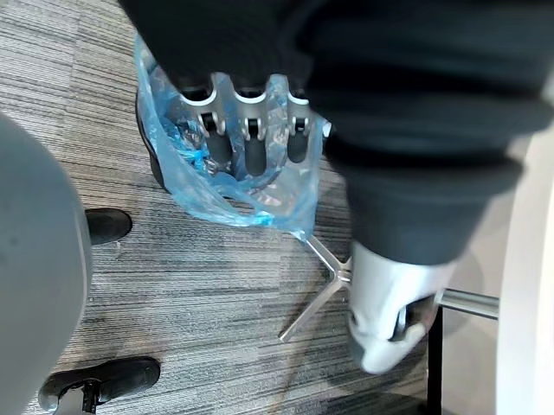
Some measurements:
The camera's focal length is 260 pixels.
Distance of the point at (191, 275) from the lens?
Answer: Depth: 22.4 in.
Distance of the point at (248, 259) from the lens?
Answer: Depth: 25.0 in.
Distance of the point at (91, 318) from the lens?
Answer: Depth: 19.0 in.
